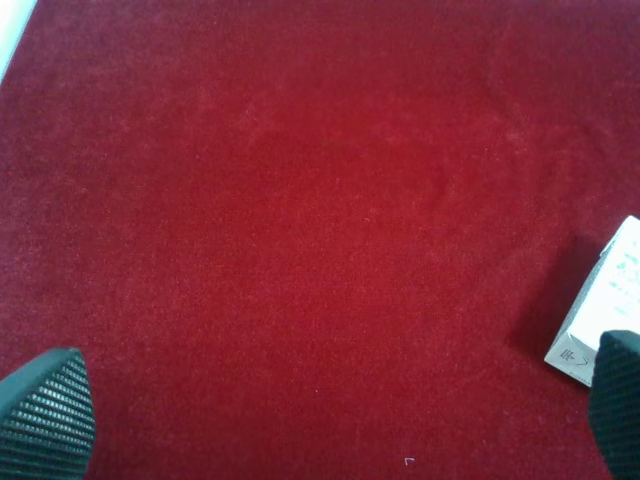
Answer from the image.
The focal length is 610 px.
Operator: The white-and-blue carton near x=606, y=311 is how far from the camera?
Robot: around 14.4 inches
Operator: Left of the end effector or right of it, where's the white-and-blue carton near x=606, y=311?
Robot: right
